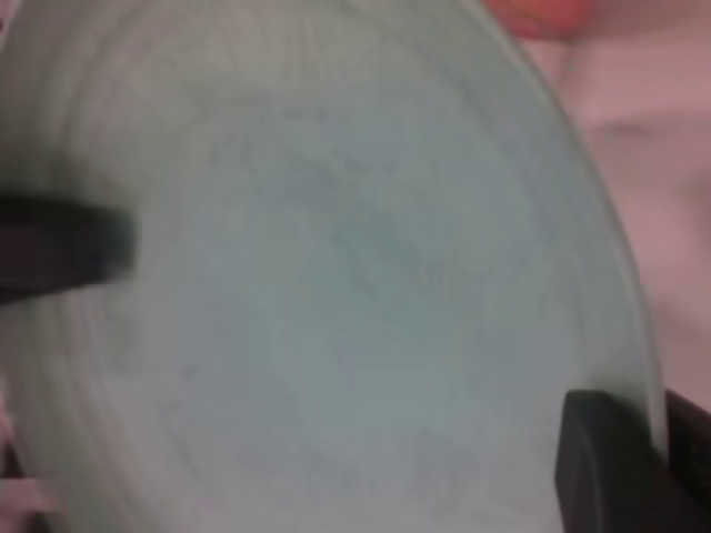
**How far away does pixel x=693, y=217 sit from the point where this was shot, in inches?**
10.0

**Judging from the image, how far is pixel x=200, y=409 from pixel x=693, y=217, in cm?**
19.0

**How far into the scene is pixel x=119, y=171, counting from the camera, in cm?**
19.2

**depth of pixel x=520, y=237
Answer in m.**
0.131

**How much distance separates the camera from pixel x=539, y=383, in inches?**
5.3

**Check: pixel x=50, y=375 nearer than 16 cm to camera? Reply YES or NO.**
NO.

